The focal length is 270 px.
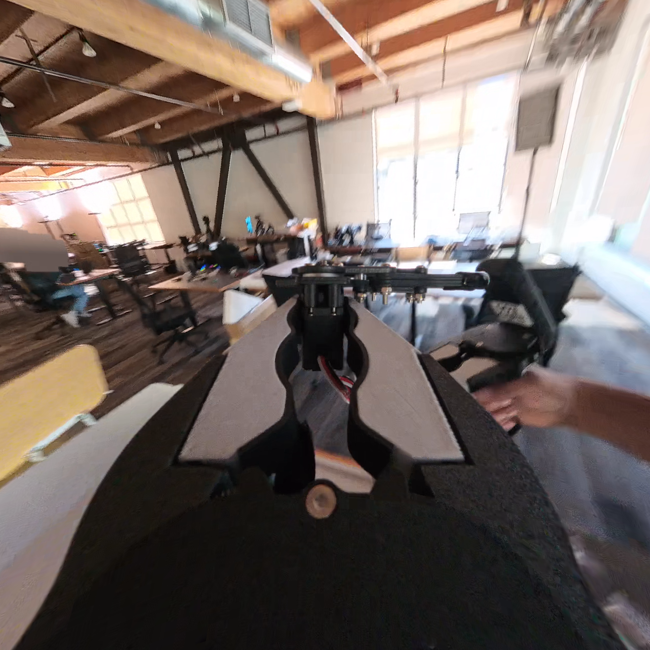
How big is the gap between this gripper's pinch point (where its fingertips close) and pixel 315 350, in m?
0.038

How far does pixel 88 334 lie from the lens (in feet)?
13.769

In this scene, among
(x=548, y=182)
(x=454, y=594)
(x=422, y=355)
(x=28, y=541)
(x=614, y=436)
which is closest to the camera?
(x=454, y=594)

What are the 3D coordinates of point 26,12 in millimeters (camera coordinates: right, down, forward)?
(-2467, -2584, 2257)

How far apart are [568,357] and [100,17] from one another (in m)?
4.353

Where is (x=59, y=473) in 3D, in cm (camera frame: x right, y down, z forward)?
(-38.7, 21.7, 39.8)

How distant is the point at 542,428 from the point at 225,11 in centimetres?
371.6

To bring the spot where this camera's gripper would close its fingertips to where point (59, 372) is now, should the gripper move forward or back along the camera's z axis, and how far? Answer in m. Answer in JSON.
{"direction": "forward", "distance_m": 0.618}

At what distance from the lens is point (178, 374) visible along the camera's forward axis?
282.6 centimetres

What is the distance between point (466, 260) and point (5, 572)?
3.999 metres

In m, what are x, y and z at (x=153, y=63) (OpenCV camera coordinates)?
(-2.018, -3.076, 3.204)

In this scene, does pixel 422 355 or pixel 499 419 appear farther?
pixel 499 419

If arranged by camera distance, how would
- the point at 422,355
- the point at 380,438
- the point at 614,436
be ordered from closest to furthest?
the point at 380,438 → the point at 422,355 → the point at 614,436

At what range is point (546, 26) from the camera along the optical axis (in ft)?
11.030

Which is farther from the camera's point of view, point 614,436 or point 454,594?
point 614,436

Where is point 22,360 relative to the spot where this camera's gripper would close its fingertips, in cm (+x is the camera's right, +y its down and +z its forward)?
(-406.6, 49.4, 350.9)

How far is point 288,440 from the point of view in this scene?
7.2 cm

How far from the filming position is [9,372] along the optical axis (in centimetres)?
337.2

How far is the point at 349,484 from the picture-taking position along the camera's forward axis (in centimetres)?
37.0

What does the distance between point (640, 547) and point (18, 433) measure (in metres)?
2.286

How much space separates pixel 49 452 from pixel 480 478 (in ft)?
4.472

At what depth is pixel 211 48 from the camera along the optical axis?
8.428 feet

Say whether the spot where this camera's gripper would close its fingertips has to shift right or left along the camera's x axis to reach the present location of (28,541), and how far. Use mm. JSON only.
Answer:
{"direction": "left", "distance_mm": 397}

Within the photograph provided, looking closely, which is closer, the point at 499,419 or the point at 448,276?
the point at 448,276

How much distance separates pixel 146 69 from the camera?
327.0 centimetres

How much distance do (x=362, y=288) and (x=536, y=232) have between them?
252.16 inches

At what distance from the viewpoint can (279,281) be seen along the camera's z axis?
790 mm
